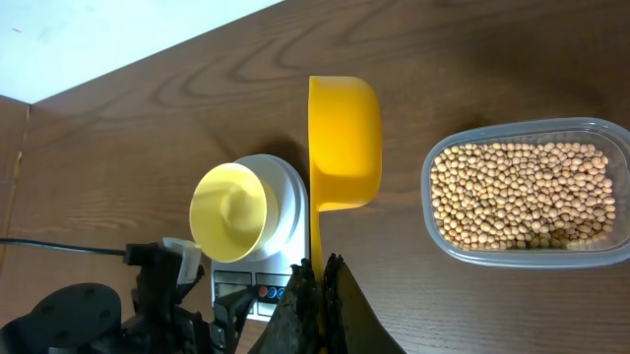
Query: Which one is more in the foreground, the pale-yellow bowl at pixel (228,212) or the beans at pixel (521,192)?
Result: the beans
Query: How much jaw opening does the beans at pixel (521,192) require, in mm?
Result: about 94 mm
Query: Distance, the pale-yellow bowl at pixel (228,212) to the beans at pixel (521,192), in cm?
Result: about 33.5 cm
